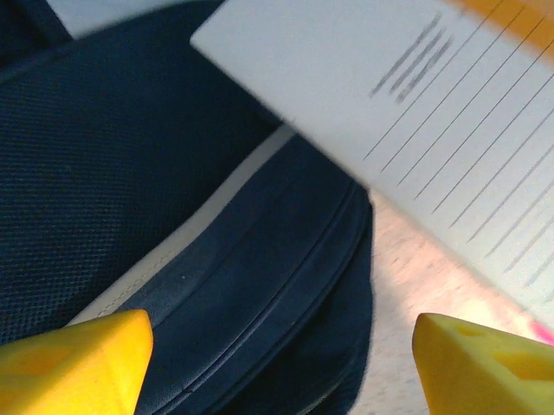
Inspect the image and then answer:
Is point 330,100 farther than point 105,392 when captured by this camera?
Yes

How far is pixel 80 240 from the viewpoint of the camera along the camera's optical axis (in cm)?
14.6

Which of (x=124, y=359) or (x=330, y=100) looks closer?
(x=124, y=359)

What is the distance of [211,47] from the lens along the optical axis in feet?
0.466

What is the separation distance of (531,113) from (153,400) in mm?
196

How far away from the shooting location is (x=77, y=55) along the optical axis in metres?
0.164

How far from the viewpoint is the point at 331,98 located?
0.135 meters

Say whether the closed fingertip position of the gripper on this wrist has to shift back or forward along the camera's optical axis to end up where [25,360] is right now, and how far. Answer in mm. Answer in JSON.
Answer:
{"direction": "back", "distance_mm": 25}

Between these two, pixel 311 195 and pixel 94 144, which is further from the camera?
pixel 311 195

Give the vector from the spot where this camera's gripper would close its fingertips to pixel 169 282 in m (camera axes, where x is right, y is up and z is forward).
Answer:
(-0.051, -0.001, 0.062)

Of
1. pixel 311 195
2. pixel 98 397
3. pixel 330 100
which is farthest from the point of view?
pixel 311 195

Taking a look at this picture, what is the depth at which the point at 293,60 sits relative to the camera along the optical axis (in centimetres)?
13.9

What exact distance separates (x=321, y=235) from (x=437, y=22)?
0.121m

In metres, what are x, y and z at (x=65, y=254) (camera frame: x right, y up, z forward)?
(-0.091, -0.020, 0.143)

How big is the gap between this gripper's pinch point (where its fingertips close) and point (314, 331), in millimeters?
122

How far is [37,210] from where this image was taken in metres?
0.142

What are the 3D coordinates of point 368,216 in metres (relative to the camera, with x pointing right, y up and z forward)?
(0.065, -0.007, 0.239)

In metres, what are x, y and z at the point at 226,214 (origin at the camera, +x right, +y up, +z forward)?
(-0.026, -0.004, 0.173)

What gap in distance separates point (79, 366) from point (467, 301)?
0.382 metres

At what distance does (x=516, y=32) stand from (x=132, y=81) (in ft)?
0.566

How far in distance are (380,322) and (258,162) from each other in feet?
0.643

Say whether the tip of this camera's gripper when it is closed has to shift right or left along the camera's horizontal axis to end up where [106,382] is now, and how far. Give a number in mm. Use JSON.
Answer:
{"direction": "left", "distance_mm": 38}

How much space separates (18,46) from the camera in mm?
159

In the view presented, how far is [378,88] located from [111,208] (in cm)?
12.8

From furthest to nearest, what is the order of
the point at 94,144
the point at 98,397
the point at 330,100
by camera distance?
the point at 94,144
the point at 330,100
the point at 98,397

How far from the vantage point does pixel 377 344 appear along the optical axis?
0.946ft

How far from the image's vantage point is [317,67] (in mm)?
137
